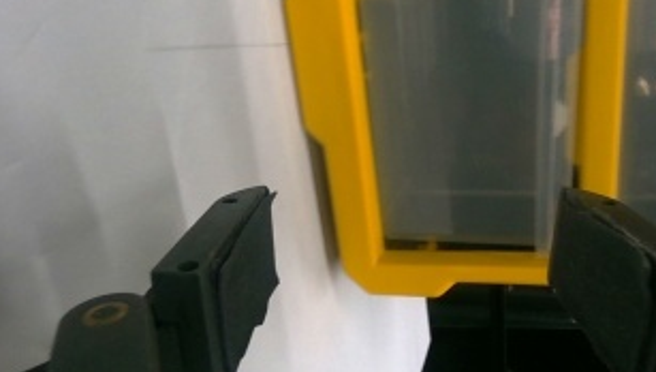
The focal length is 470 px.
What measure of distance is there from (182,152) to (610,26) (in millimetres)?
142

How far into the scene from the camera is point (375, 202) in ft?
0.664

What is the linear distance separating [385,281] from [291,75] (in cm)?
9.5

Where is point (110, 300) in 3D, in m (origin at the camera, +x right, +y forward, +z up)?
(-0.031, 0.070, -0.017)

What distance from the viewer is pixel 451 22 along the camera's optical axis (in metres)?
0.173

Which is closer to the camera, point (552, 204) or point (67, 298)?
point (67, 298)

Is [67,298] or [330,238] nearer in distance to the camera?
[67,298]

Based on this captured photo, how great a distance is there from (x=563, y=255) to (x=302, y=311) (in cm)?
12.1

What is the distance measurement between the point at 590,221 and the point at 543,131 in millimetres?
88

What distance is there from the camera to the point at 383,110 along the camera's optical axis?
194 mm

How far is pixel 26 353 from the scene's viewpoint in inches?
3.49

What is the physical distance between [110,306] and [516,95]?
153 millimetres

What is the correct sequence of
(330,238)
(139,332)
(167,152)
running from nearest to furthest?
(139,332) < (167,152) < (330,238)

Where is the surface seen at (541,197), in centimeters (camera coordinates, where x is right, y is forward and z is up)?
(8.2, 17.1, -0.4)

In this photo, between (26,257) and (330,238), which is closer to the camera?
(26,257)

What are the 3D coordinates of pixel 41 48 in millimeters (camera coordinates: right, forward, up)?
(-53, 94, 26)

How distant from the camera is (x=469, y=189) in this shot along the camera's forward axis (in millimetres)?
190

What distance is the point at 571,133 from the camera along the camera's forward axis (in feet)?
0.541

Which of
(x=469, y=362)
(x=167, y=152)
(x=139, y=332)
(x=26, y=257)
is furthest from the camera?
(x=469, y=362)

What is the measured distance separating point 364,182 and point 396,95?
0.038m

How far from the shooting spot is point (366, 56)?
189 mm

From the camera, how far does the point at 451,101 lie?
0.182m

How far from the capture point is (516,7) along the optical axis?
6.36 inches
